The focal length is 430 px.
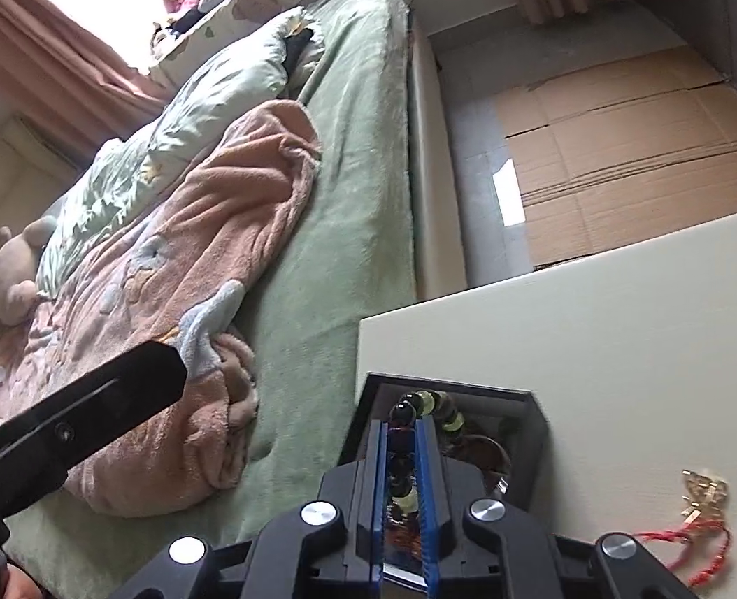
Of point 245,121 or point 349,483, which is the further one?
point 245,121

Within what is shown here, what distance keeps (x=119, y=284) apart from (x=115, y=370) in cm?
51.9

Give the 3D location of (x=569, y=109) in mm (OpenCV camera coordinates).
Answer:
(537, -526, 998)

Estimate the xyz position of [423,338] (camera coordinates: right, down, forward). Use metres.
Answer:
(0.042, 0.030, 0.328)

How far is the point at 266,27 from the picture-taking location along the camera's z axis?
82.3cm

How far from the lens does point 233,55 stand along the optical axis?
2.700ft

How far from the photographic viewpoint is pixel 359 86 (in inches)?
25.97

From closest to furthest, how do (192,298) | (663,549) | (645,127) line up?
1. (663,549)
2. (192,298)
3. (645,127)

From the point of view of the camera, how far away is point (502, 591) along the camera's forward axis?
0.190 feet

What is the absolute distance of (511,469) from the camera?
0.192 metres

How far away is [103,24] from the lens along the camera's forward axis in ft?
4.801

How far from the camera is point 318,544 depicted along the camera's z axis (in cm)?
7.3

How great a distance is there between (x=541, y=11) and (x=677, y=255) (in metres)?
1.417

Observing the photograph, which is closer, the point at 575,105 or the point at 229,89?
the point at 229,89

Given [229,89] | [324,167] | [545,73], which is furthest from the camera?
[545,73]

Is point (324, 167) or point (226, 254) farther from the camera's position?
point (324, 167)

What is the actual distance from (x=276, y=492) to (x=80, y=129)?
227.4 cm

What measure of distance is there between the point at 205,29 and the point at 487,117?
4.097ft

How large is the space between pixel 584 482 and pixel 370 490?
0.187 m

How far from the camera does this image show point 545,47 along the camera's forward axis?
120.4cm

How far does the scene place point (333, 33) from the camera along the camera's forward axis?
912 mm

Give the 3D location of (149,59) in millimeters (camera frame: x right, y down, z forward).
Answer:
(-1107, -1199, 1702)

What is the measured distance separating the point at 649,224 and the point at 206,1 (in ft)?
7.322
